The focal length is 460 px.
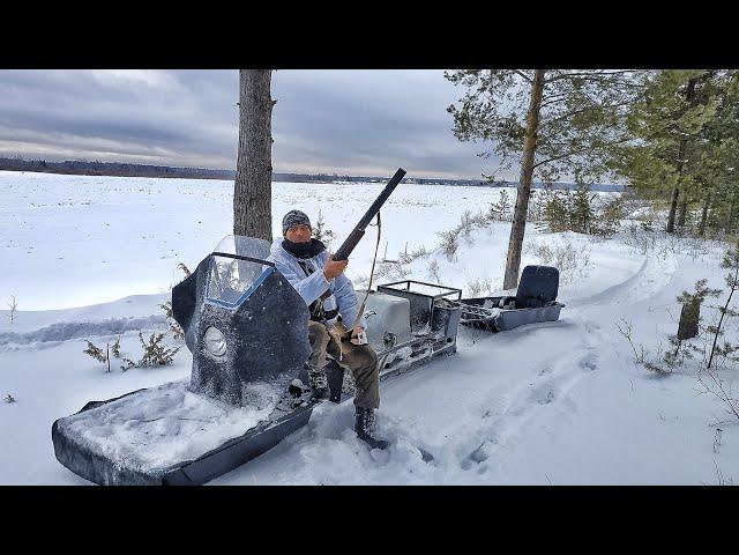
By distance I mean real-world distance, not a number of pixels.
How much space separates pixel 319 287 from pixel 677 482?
2956 millimetres

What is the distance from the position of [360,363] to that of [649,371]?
12.0 ft

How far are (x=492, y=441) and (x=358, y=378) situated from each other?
1.23 meters

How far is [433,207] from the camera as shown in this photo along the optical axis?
39656 millimetres

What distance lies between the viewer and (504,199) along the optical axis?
21797 mm

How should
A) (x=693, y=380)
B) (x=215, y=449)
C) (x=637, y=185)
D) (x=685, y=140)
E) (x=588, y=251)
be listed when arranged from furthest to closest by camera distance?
(x=685, y=140) > (x=588, y=251) > (x=637, y=185) > (x=693, y=380) > (x=215, y=449)

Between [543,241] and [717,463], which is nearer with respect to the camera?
[717,463]

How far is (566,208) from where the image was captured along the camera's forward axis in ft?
34.7

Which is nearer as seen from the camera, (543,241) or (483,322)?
(483,322)

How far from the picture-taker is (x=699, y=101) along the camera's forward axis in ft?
66.3

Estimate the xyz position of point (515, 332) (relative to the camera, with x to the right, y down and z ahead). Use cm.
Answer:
(220, 83, 687)

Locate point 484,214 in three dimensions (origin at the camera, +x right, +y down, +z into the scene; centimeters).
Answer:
(713, -391, 2830)

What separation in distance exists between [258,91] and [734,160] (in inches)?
824

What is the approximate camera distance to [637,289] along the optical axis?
998 cm

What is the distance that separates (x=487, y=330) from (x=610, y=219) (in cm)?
1668

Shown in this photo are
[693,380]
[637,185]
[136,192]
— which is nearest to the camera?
[693,380]

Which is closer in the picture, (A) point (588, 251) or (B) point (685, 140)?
(A) point (588, 251)

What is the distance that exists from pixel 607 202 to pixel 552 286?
19292 mm

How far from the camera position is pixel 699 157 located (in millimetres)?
20203

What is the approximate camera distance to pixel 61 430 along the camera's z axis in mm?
3018

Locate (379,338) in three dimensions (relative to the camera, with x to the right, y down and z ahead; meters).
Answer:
(0.11, 0.67, 5.01)

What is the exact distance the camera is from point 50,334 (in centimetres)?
572

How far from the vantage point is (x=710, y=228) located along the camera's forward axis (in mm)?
21797
